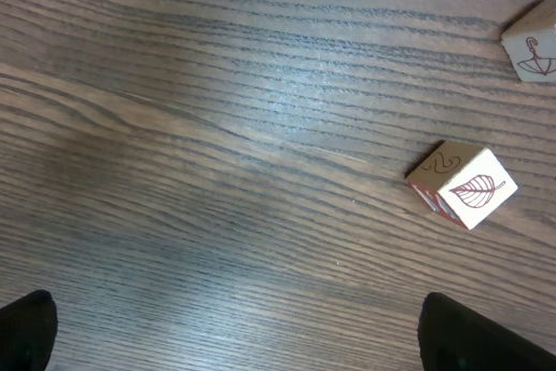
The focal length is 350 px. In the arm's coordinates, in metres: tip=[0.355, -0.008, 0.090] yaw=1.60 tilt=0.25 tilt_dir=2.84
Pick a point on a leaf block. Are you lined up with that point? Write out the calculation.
Leaf block: at (469, 189)
Spot straight below the gripper: (216, 210)
Gap right in the picture ≈ 0.120 m
Gap up in the picture ≈ 0.019 m
Picture right, in the arm's axes = (cos(yaw), sin(yaw)) = (cos(1.60), sin(1.60)) = (-0.029, 1.000)
Picture up, in the arm's axes = (-sin(yaw), cos(yaw)) = (-1.000, -0.029)
Move = gap right · picture right + gap up · picture up = 0.120 · (-0.029, 1.000) + 0.019 · (-1.000, -0.029) = (-0.022, 0.119) m
New position = tip + move = (0.355, -0.008) + (-0.022, 0.119) = (0.333, 0.111) m
Length of the move = √((-0.022)² + 0.119²) = 0.121 m
Lined up (within 0.02 m)? 0.121 ≥ 0.02, so no
